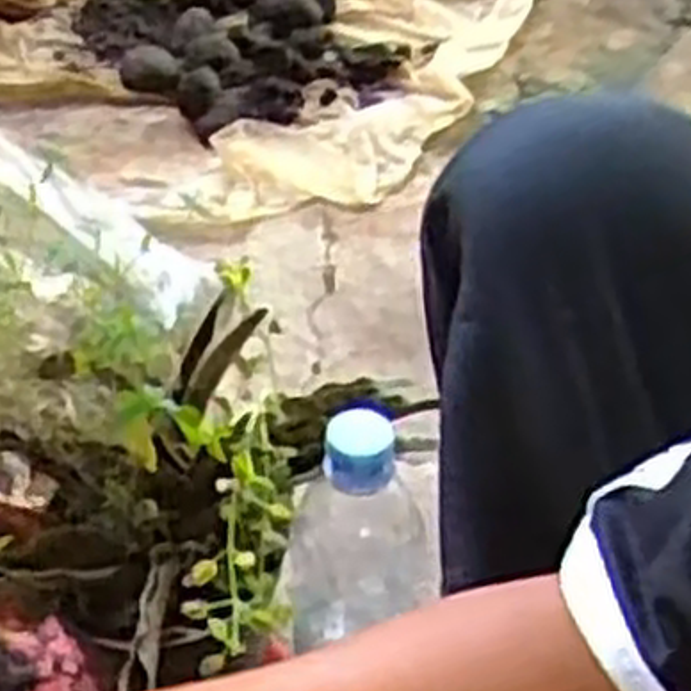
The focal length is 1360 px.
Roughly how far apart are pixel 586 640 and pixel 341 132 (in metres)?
0.870

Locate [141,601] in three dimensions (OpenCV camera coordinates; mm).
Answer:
(-105, 131, 704)

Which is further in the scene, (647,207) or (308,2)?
(308,2)

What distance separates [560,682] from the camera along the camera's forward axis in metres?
0.413

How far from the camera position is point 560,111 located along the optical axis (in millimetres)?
495

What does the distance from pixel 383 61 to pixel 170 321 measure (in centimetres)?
44.5

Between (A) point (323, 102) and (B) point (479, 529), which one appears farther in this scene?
(A) point (323, 102)

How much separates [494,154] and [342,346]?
22.24 inches

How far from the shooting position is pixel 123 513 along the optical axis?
0.749 metres

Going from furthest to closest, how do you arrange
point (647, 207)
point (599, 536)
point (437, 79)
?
1. point (437, 79)
2. point (647, 207)
3. point (599, 536)

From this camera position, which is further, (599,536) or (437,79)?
(437,79)

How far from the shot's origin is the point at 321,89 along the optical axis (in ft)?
4.244

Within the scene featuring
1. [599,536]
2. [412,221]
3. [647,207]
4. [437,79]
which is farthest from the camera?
[437,79]

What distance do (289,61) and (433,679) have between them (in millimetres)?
977

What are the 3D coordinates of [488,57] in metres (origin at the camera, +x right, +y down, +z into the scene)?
(0.143, -0.286, 1.350)

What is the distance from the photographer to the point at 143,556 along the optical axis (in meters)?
0.738

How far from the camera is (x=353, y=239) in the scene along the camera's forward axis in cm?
114.4

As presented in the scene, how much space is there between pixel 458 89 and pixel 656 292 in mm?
836

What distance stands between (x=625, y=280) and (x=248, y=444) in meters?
0.278

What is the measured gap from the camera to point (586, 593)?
16.87 inches

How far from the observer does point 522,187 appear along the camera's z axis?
48.7 centimetres

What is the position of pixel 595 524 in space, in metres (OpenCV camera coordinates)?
(0.077, 0.055, 0.433)

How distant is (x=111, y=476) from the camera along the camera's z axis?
0.748 meters
